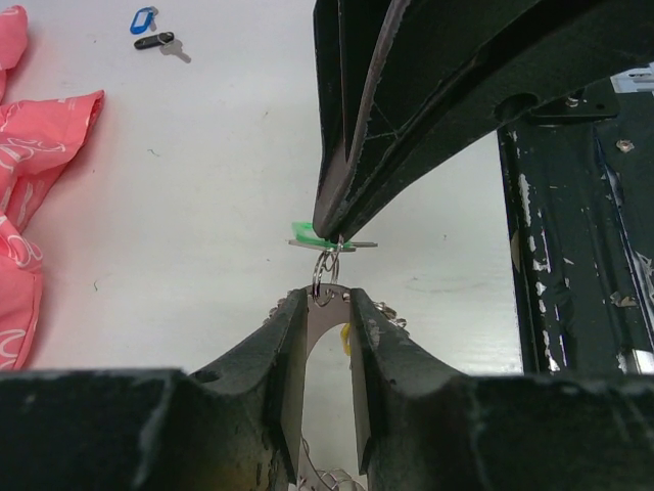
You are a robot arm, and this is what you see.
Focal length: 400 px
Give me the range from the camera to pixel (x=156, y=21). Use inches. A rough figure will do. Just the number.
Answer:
19
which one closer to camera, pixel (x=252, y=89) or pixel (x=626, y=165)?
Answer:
pixel (x=626, y=165)
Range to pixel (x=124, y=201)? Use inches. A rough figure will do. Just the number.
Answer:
14
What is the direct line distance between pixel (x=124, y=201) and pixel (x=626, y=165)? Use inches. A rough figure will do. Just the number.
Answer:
16
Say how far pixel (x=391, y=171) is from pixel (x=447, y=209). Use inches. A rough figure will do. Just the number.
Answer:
8
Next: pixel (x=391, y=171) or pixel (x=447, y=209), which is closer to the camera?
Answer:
pixel (x=391, y=171)
